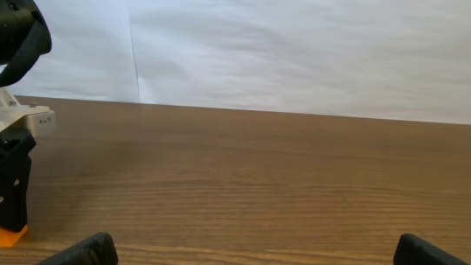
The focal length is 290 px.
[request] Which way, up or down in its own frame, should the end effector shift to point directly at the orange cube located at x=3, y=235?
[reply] down
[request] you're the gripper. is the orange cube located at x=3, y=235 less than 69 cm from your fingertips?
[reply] yes
